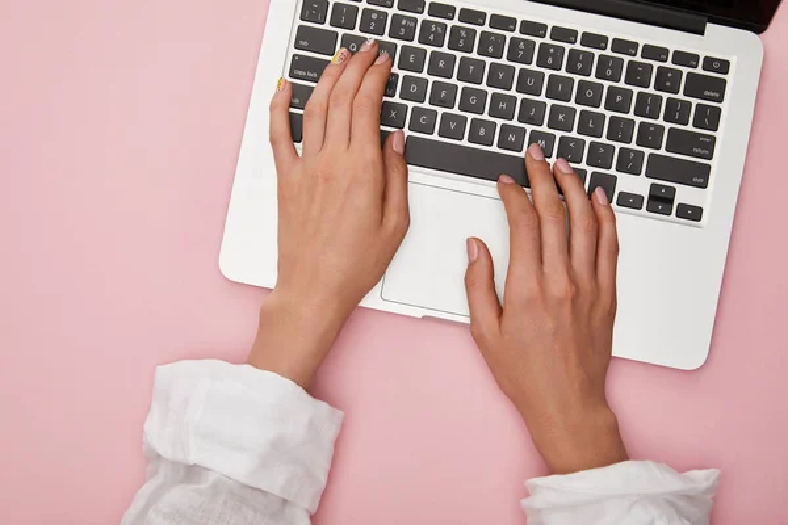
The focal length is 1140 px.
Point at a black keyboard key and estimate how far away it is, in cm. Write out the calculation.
Position in the image: (464, 160)
Edges: (405, 148), (524, 171)
Apparent span = √((524 − 405)² + (171 − 148)²) = 121 px
Actual span ≈ 7.9 cm
Distance = focal length × actual span / apparent span = 1140 × 7.9 / 121 = 74.4 cm
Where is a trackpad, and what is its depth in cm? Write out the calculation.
Position in the image: (444, 248)
Edges: (407, 303), (480, 197)
Apparent span = √((480 − 407)² + (303 − 197)²) = 129 px
Actual span ≈ 8.5 cm
Distance = focal length × actual span / apparent span = 1140 × 8.5 / 129 = 75.1 cm
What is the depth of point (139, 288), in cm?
79.1
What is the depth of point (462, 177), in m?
0.75
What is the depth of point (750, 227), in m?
0.78
